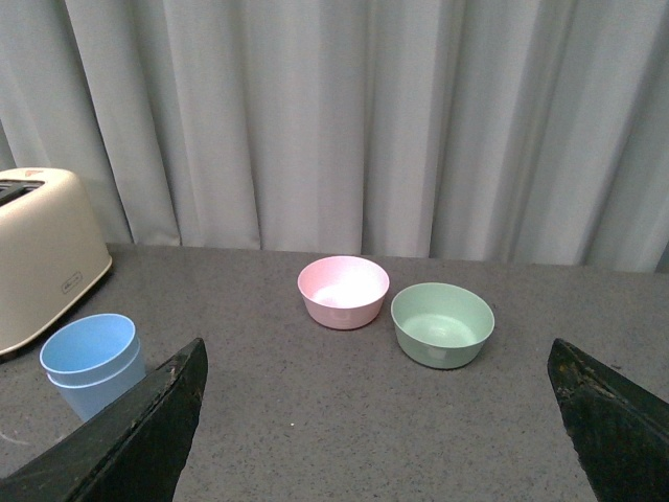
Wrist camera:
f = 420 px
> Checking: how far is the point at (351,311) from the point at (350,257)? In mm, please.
~122 millimetres
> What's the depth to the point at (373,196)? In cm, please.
~68.1 centimetres
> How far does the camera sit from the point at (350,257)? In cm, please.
~60.7 centimetres
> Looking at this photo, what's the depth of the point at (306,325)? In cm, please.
~54.4 centimetres
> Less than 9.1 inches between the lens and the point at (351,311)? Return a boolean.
False
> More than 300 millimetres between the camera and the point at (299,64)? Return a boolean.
True
